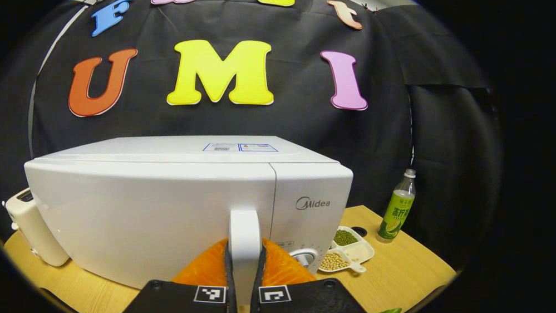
**Question:** Which object has the greater depth, the white divided dish at x=349, y=249 or the spot at x=104, y=177?
**Answer:** The white divided dish at x=349, y=249.

**Question:** I'd like to know the distance between the white microwave at x=159, y=206 and the white divided dish at x=349, y=249.
**Answer:** Around 36.9cm.

**Question:** Is the white microwave at x=159, y=206 nearer than 17cm to the camera or not?
**Answer:** Yes.

